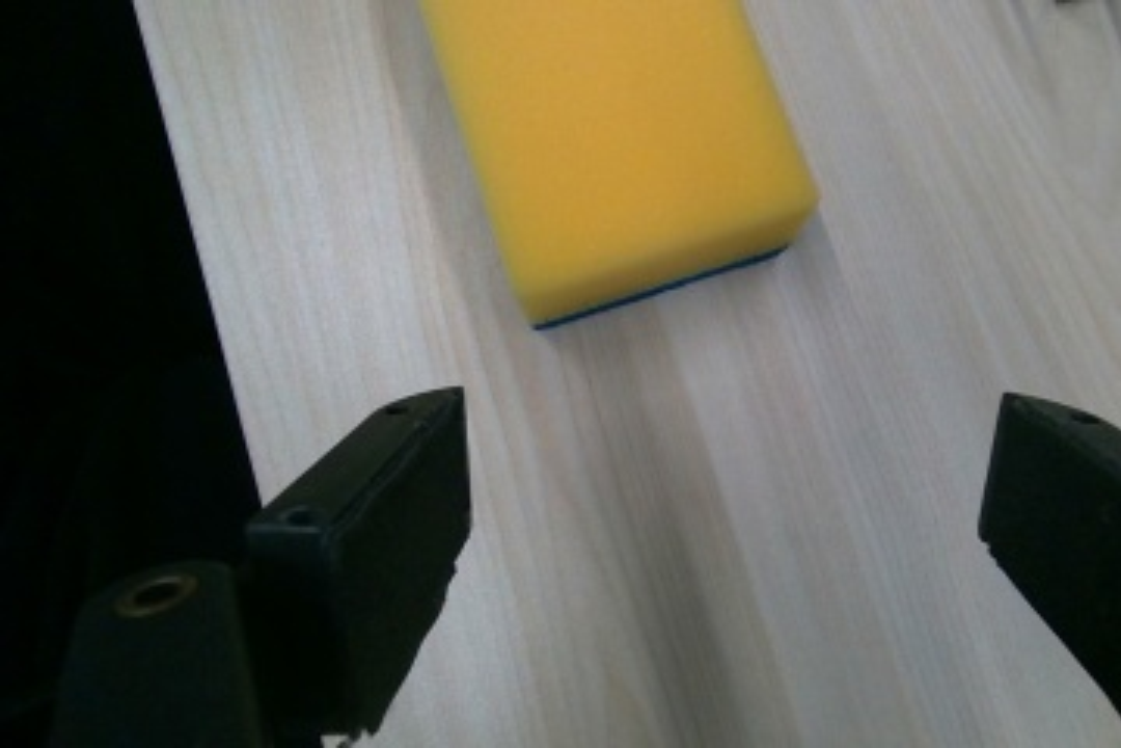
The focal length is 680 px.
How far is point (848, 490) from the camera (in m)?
0.173
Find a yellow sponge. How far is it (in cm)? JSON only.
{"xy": [643, 176], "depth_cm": 14.4}
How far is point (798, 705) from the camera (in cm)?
16.5
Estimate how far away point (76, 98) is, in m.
0.290
